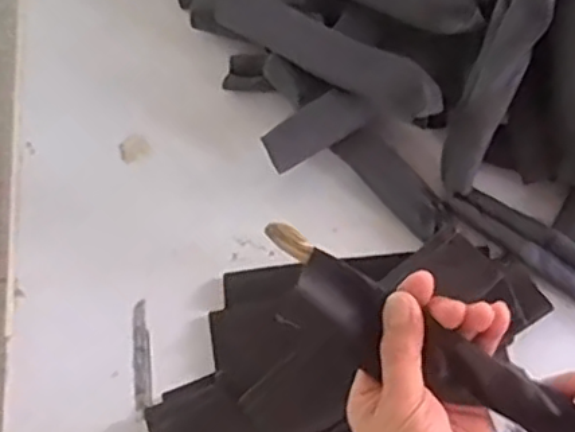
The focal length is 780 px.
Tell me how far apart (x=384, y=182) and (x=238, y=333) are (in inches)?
5.80

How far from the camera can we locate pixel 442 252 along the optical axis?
53.1cm

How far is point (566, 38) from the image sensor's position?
0.490 m

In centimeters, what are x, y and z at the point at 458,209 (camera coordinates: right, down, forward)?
(12.3, -0.5, 54.7)

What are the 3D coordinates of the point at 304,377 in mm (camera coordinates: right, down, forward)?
(12, 106, 515)

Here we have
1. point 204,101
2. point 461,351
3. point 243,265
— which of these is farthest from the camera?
point 204,101

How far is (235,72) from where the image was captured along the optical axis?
624mm

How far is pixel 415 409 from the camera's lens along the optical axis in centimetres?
38.9

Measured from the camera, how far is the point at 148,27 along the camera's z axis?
2.157 feet

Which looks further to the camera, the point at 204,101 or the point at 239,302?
the point at 204,101

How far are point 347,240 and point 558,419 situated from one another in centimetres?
21.8

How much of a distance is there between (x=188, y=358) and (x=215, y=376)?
0.023 m

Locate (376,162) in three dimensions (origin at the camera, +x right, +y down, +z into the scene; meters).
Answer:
(0.065, -0.039, 0.561)

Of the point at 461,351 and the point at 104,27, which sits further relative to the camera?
the point at 104,27

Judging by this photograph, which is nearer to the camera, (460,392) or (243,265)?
(460,392)

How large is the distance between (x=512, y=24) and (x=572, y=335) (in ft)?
0.702

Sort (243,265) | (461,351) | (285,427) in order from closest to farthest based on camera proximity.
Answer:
(461,351)
(285,427)
(243,265)

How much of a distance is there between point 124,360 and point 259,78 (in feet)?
0.771

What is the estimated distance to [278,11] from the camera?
566 mm

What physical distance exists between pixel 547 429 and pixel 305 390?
166 mm

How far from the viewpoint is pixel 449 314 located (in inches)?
15.56

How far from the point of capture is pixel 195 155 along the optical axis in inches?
23.93

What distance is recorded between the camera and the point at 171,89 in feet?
2.071
